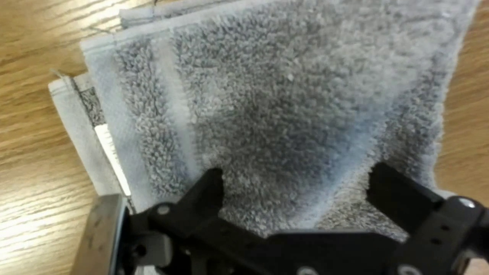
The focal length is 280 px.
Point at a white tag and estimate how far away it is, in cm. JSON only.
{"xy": [111, 158], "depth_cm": 15.1}
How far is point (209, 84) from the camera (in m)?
0.140
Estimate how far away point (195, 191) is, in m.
0.120
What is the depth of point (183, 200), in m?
0.113
